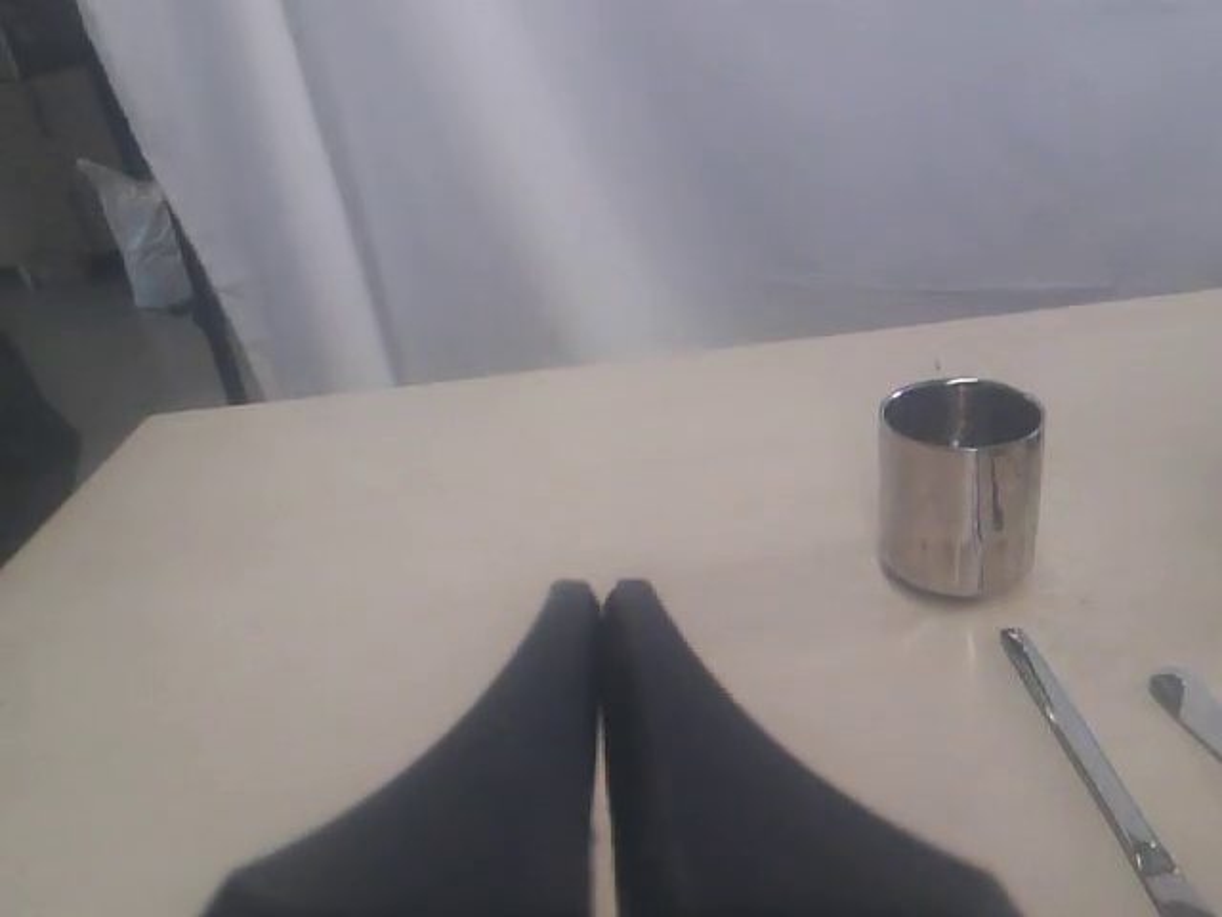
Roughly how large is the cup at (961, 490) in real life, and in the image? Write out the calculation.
Physical size ≈ 9.8 cm
Edge pixels: (961, 379), (961, 597)
Size in the image = 597 - 379 = 218 px
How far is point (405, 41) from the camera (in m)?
0.824
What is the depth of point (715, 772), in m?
0.072
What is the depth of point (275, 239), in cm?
89.5
